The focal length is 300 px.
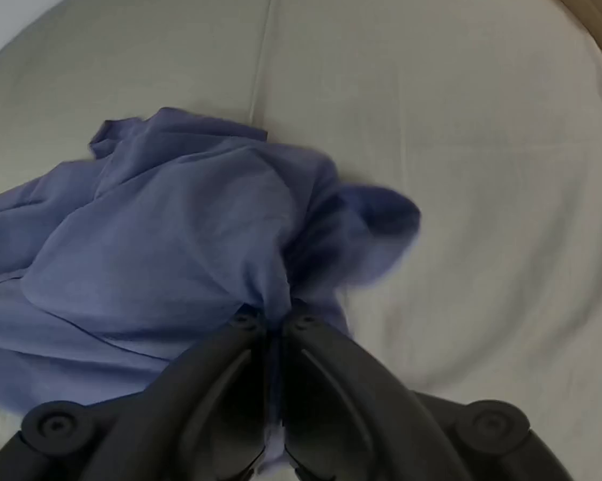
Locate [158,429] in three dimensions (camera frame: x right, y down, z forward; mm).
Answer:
(-27, 40, 50)

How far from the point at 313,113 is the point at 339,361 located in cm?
16.7

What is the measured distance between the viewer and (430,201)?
0.170 meters

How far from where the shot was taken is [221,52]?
22.4 centimetres

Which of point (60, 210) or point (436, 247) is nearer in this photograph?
point (436, 247)

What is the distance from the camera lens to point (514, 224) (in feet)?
0.517

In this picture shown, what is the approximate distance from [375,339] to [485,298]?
0.066 meters

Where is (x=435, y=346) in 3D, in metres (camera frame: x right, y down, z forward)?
(0.073, 0.060, 0.154)

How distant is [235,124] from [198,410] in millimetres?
170

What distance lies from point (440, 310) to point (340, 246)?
6.8cm

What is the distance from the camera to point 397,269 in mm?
166

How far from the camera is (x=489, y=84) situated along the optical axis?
0.177m

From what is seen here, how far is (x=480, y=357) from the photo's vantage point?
14.7 cm

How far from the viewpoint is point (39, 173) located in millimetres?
235

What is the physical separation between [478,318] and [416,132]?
0.120 m

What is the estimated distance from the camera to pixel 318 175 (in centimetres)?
16.3

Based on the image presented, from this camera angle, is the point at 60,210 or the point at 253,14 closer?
the point at 60,210

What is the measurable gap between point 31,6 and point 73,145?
0.592 meters

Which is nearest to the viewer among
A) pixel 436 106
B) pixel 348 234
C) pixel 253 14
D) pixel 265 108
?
pixel 348 234

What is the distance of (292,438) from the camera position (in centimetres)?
9.7

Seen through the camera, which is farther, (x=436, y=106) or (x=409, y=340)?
(x=436, y=106)

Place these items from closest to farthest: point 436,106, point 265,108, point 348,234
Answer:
point 348,234, point 436,106, point 265,108

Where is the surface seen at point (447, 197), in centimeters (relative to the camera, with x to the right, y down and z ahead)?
(8.8, -2.2, 16.9)
